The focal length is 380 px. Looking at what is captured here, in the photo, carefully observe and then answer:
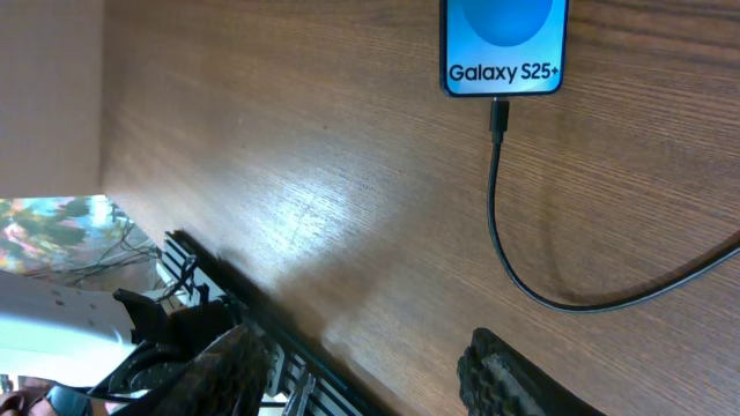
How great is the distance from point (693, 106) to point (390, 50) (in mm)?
204

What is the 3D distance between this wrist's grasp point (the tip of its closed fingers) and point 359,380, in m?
0.294

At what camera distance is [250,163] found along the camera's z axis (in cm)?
44.0

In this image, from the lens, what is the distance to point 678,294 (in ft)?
0.667

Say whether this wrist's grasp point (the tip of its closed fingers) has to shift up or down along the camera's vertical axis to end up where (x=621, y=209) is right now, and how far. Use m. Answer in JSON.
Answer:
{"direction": "up", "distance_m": 0.033}

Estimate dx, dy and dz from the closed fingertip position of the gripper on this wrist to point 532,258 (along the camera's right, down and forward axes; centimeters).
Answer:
(11.1, 0.0, 15.6)

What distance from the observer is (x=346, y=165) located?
1.139 feet

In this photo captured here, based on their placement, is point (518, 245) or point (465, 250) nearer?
point (518, 245)

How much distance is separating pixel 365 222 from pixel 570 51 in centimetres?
19.9

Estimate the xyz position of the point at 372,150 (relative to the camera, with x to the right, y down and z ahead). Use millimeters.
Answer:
(5, -49, 327)

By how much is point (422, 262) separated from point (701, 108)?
0.195m

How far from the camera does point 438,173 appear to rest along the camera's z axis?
0.947 feet

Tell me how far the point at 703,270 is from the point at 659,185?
49 millimetres

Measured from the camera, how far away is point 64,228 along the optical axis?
2.164 meters

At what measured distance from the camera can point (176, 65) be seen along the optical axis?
0.534m

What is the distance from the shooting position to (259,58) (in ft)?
1.363

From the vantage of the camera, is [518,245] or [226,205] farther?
[226,205]

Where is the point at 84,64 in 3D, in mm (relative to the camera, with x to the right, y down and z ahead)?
(-528, -268, 696)

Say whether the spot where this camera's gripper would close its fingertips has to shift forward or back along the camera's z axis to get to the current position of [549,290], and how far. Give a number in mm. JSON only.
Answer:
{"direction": "forward", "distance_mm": 150}

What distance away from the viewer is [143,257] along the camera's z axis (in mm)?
2459

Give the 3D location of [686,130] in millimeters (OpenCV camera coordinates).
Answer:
(169, -41, 196)

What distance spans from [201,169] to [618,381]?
1.639 feet

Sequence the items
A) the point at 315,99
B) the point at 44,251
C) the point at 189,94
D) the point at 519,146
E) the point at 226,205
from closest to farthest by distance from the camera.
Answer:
1. the point at 519,146
2. the point at 315,99
3. the point at 226,205
4. the point at 189,94
5. the point at 44,251

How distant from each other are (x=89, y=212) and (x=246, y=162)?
2.352 meters

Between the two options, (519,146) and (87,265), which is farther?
(87,265)

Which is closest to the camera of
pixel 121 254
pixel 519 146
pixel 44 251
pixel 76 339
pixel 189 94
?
pixel 519 146

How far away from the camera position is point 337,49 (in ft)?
1.127
